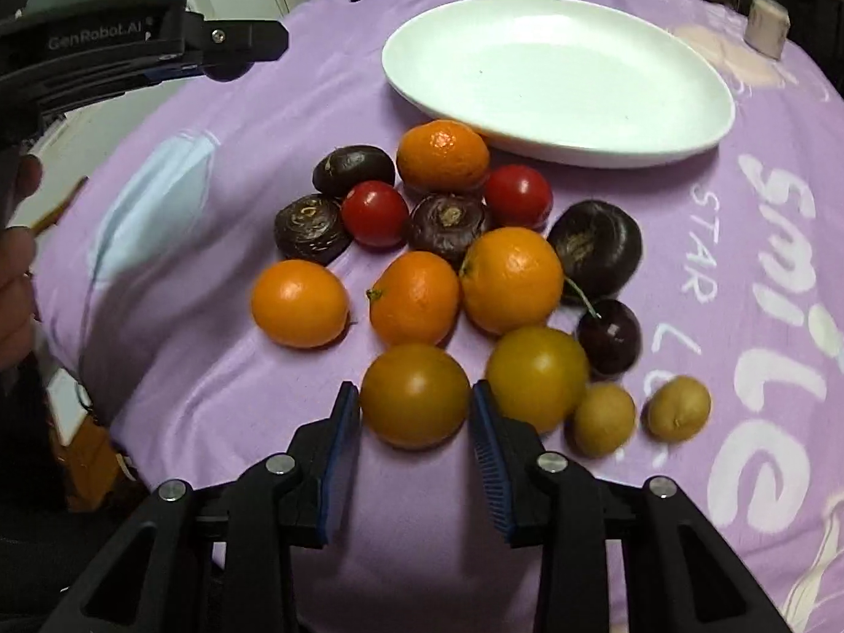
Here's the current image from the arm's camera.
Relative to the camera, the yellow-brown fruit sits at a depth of 10.9 centimeters.
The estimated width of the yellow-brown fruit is 3.5 centimeters.
